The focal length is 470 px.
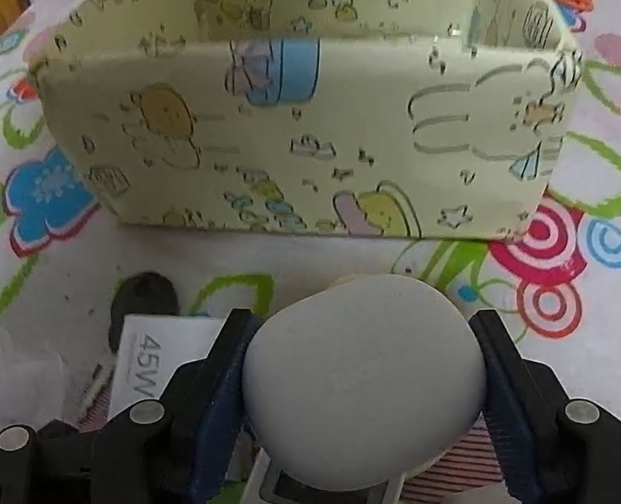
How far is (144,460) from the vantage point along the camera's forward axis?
2.77 inches

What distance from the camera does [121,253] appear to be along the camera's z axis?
21.6 cm

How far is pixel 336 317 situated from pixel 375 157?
0.227 feet

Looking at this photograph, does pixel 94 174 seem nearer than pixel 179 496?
No

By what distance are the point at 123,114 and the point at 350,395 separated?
0.119m

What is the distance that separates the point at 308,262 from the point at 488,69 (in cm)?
11.2

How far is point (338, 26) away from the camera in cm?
26.2

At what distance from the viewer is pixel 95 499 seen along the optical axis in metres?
0.060

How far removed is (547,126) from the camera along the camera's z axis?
0.135 m

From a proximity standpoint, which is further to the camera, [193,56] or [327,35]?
[327,35]

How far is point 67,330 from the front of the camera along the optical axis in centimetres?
19.6

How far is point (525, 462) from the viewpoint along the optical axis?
7.1cm

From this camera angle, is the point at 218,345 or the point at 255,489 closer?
the point at 218,345

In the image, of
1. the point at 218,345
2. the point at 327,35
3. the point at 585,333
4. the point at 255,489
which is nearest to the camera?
the point at 218,345

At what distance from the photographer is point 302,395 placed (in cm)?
9.8

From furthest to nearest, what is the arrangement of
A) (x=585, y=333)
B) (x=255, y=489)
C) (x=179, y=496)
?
(x=585, y=333) → (x=255, y=489) → (x=179, y=496)

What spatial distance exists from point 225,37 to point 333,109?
18.1 centimetres

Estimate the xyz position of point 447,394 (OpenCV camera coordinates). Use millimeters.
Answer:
(28, 31, 94)

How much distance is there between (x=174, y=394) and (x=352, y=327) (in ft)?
0.135

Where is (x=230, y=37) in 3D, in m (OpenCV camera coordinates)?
(-0.055, -0.137, 0.279)

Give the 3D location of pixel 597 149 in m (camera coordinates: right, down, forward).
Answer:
(0.158, -0.054, 0.221)

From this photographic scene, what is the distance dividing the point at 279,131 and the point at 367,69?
0.123 feet

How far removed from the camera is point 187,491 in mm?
70
